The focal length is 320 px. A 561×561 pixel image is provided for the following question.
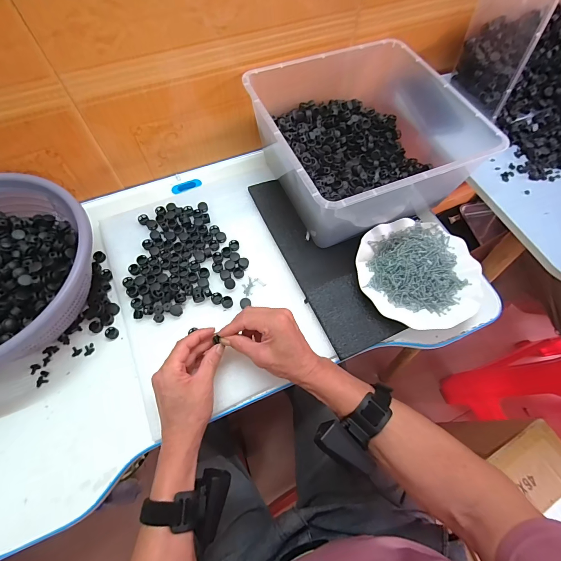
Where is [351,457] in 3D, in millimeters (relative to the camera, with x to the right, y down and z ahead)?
(81, 200, 358)

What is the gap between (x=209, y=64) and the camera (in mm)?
474

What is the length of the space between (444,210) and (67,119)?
1.418 m

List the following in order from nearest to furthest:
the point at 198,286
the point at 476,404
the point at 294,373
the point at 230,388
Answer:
the point at 294,373
the point at 230,388
the point at 198,286
the point at 476,404

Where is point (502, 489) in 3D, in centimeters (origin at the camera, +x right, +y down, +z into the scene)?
(21.5, 20.3, 30.7)

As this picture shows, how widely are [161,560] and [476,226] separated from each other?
1.510 metres

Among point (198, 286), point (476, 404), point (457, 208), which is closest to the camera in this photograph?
point (198, 286)

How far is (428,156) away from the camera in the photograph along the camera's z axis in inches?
22.22

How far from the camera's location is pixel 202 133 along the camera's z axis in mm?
566

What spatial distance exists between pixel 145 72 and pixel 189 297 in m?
0.328

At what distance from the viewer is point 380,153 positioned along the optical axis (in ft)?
1.945

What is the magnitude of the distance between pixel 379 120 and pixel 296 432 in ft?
1.961

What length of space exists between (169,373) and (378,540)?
328mm

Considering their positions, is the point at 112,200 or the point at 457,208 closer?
the point at 112,200

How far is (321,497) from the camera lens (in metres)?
0.515

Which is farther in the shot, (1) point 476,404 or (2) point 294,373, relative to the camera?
(1) point 476,404

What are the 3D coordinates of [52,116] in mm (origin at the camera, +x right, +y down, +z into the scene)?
(-324, -232, 448)

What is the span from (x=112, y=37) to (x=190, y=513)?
573 millimetres

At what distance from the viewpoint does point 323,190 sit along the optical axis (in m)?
0.480

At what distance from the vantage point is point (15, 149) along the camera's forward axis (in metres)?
0.464

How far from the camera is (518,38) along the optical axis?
59.2 cm

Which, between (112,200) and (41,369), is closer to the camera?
(41,369)

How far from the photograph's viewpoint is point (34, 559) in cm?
86.0
